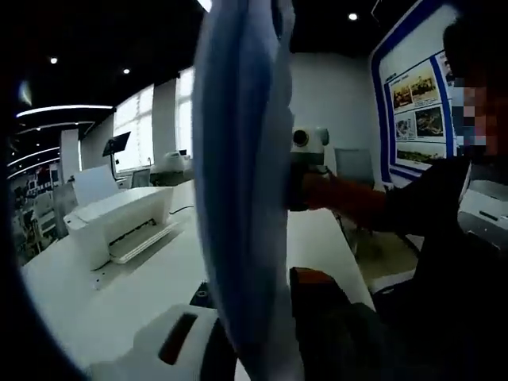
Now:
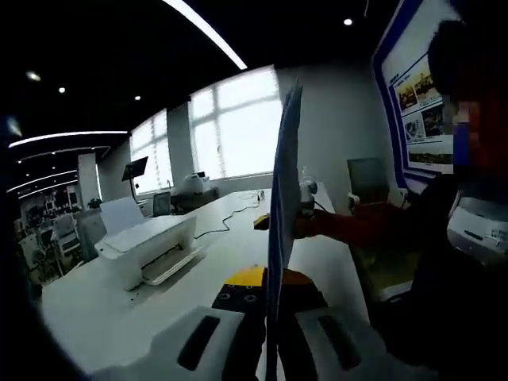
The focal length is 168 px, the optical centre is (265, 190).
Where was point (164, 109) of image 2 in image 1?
[152, 85]
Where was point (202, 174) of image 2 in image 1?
[184, 152]
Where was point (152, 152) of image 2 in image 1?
[135, 129]
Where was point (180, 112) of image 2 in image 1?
[167, 88]
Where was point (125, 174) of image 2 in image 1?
[106, 149]
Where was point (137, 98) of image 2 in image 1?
[126, 71]
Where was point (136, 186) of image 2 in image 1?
[117, 162]
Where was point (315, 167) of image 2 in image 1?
hidden
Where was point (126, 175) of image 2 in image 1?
[107, 150]
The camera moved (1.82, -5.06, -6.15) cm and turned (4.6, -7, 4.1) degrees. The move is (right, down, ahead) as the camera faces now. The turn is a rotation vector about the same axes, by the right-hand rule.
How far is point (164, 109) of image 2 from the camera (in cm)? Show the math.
In image 1: (152, 85)
Lens distortion: too large to triangulate
Depth by eye: about 286.7 cm
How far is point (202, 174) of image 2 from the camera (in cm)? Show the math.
In image 1: (184, 152)
Lens distortion: too large to triangulate
Depth by eye: about 255.8 cm
